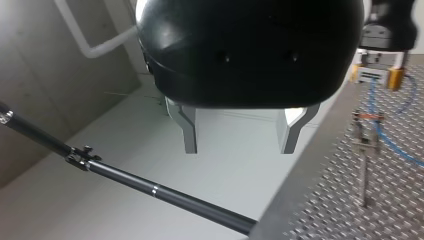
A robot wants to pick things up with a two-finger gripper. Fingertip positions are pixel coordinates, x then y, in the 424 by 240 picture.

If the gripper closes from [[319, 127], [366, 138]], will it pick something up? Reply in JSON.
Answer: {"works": false, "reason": "finger_hits_object"}

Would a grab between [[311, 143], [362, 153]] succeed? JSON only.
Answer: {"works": false, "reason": "misses"}

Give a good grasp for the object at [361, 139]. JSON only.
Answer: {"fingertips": [[335, 129], [403, 139]]}

